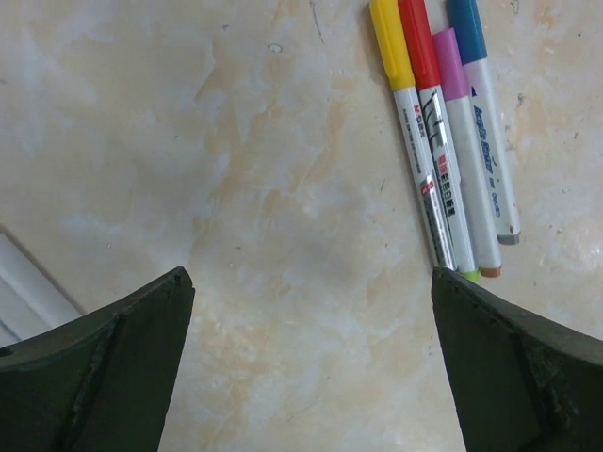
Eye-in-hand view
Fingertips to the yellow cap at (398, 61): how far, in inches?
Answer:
4.1 inches
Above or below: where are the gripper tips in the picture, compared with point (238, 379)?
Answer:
above
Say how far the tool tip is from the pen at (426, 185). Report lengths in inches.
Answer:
3.1 inches
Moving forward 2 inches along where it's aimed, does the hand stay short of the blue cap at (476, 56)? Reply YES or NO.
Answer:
YES
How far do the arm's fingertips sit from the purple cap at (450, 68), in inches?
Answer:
4.5 inches
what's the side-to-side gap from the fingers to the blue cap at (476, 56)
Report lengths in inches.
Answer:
right 2.9 inches
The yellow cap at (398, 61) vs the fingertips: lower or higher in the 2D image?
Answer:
higher
